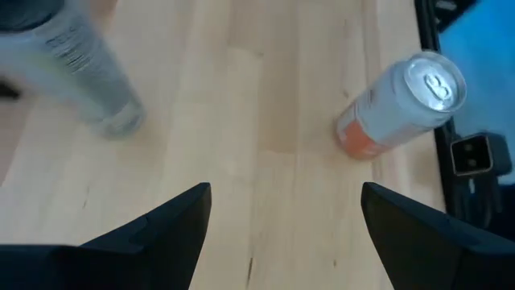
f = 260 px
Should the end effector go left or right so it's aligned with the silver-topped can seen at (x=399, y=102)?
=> I'm going with right.
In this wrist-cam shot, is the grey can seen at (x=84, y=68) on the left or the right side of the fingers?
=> That's left.
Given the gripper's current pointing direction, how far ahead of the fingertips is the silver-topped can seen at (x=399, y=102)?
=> Close to 0.109 metres.
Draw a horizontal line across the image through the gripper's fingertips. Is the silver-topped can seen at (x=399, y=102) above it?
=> Yes.
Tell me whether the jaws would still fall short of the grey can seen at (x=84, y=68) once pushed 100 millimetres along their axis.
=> no
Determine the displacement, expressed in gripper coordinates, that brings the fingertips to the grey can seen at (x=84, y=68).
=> The gripper should go 0.124 metres left, 0.046 metres up and 0.077 metres forward.
